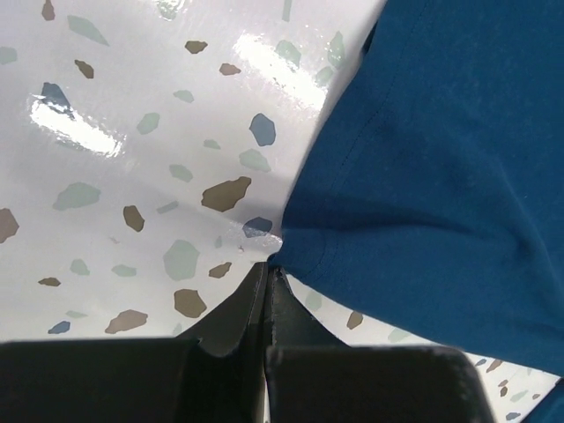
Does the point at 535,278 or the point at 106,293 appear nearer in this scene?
the point at 106,293

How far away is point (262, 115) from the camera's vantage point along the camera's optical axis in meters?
0.16

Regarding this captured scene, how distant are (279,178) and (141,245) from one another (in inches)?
3.03

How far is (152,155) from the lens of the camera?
0.512 ft

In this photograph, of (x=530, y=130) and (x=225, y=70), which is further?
(x=530, y=130)

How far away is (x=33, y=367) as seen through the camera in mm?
31

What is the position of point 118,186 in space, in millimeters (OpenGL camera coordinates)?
(-78, 13, -157)

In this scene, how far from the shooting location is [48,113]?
5.47 inches

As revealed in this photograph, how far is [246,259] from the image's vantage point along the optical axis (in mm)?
190

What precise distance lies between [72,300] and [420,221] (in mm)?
202

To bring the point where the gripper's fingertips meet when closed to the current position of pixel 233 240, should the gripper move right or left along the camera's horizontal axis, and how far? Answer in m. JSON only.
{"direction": "left", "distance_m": 0.020}

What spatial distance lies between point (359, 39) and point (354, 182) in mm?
72

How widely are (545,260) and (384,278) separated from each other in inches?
5.35

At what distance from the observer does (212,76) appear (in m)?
0.15

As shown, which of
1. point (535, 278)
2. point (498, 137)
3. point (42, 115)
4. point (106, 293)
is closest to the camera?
point (42, 115)

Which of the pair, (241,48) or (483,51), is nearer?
(241,48)

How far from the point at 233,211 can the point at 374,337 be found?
0.463 ft

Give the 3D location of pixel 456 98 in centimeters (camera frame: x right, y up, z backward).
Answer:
(9.4, 6.5, -19.0)

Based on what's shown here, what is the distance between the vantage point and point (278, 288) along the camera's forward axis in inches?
4.36

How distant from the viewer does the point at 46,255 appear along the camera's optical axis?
0.16 meters

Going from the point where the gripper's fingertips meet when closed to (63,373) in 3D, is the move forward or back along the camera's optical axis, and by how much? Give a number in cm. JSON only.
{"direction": "back", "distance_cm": 11.7}

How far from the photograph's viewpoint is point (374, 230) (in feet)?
0.69

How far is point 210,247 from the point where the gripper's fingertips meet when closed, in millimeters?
47

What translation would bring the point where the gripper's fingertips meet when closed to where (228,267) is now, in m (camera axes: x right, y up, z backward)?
(-0.024, -0.005, -0.041)

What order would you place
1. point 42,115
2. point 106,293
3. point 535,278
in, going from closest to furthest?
point 42,115 → point 106,293 → point 535,278

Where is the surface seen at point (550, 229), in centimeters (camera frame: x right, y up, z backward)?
(19.7, -1.1, -25.4)
